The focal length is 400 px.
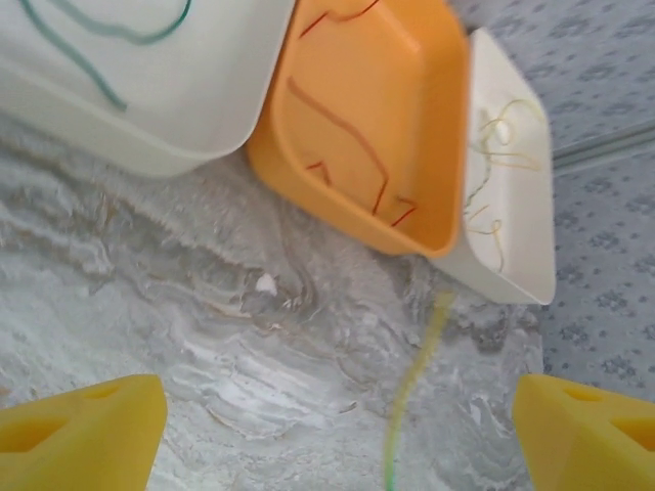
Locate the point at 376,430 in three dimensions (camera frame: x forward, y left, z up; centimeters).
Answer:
(40.6, -4.4, -18.7)

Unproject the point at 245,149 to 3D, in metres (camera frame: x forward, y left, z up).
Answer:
(0.355, 0.077, 0.085)

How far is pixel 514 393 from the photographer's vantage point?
2.006 ft

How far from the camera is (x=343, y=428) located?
37.8cm

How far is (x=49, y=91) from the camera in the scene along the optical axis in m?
0.193

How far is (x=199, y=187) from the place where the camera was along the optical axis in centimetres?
32.0

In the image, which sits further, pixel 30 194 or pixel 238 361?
pixel 238 361

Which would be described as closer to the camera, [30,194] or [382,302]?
[30,194]

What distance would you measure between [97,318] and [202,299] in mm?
72

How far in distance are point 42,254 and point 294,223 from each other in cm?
19.8

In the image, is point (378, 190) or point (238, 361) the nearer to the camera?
point (238, 361)

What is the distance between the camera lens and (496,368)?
0.588 m

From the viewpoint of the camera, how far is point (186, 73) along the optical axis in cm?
32.1

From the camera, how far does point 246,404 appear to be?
316 millimetres

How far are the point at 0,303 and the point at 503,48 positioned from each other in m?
0.680

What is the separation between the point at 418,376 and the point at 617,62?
1.873ft

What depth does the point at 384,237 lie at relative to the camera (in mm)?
376

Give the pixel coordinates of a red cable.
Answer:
[349, 128]
